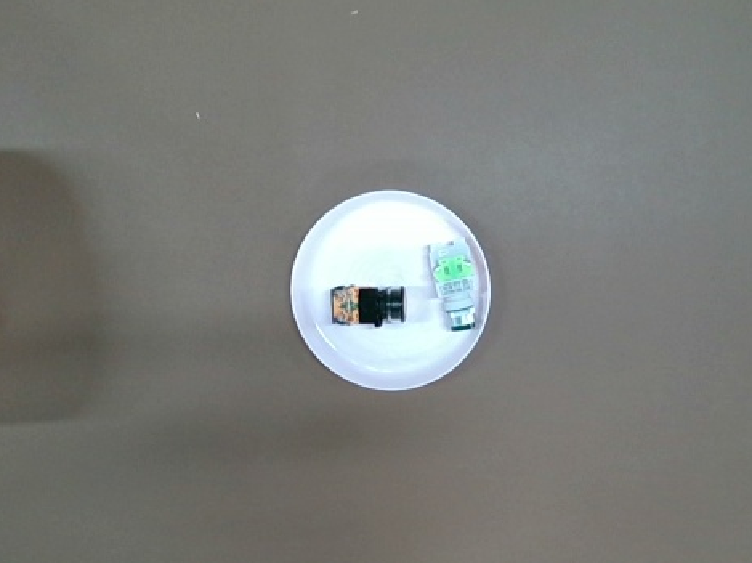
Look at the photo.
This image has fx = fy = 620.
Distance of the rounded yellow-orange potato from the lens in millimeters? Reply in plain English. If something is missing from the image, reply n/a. n/a
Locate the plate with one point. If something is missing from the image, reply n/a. [387, 361]
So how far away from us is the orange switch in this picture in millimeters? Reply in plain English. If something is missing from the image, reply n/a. In camera coordinates, the orange switch has a depth of 562mm.
